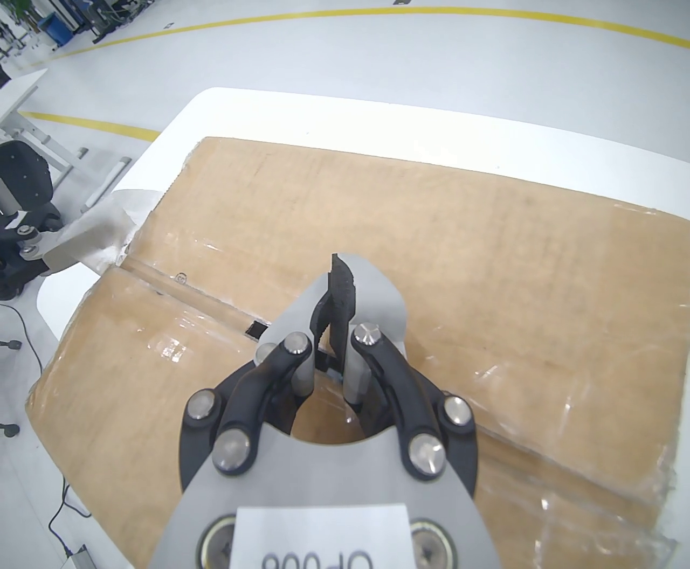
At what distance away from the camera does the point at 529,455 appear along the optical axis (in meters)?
0.082

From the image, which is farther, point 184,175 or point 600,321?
point 184,175

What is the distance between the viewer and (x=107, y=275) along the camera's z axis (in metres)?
0.171

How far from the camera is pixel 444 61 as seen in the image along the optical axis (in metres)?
1.288

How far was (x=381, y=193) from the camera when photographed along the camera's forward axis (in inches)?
5.62

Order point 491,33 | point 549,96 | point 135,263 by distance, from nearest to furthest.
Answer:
point 135,263 < point 549,96 < point 491,33

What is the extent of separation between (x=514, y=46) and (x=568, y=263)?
1.824 m

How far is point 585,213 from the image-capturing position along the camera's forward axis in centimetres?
10.9

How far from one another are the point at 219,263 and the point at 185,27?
371.4 centimetres

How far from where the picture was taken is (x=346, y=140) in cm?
39.9

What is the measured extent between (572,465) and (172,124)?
0.766 meters

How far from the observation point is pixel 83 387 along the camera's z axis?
14.7 cm

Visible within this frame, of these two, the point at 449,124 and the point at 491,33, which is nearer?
the point at 449,124

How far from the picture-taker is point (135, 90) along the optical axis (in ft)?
7.043

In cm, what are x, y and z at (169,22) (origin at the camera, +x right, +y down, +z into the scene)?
(-184.3, -288.0, 268.1)

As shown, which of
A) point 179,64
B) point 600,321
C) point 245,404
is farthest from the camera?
point 179,64

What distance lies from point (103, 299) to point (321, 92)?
5.457 feet

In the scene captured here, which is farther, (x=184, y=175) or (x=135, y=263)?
(x=184, y=175)

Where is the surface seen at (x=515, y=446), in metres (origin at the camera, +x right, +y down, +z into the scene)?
(0.063, 0.059, 0.084)

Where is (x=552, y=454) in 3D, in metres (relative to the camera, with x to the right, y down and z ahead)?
(0.075, 0.061, 0.080)

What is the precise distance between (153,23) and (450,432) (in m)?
4.688

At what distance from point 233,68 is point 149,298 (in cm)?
233.3

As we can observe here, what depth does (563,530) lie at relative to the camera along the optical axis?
7.1 cm
